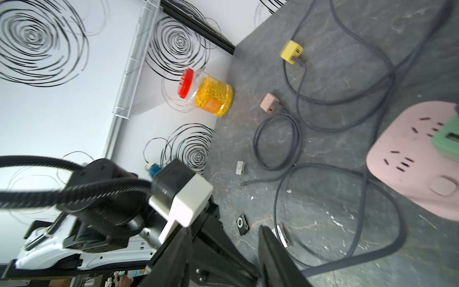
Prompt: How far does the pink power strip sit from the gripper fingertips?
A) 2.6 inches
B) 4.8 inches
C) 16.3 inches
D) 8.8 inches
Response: D)

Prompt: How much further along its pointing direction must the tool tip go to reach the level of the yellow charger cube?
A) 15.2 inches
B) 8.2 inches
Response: A)

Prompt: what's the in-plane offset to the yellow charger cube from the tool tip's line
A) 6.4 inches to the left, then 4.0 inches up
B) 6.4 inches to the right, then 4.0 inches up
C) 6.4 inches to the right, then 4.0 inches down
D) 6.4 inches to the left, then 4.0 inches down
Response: B)

